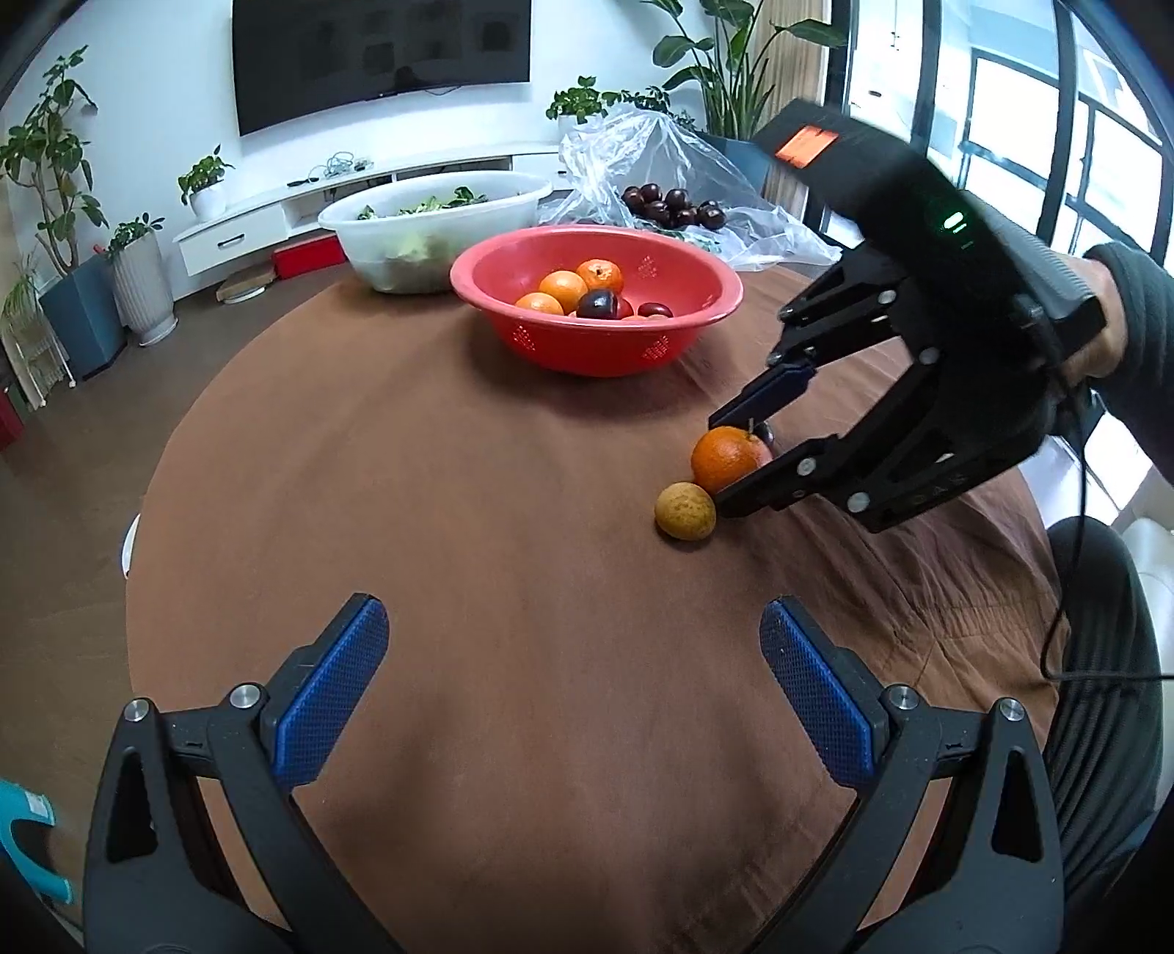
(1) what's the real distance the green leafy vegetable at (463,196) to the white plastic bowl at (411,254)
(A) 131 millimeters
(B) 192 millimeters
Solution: (B)
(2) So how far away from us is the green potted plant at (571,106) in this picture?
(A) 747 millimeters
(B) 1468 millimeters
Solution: (B)
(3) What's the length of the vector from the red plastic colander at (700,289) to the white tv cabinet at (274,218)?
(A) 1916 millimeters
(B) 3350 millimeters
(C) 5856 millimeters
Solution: (A)
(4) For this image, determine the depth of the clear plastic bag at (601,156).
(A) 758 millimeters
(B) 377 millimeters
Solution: (B)
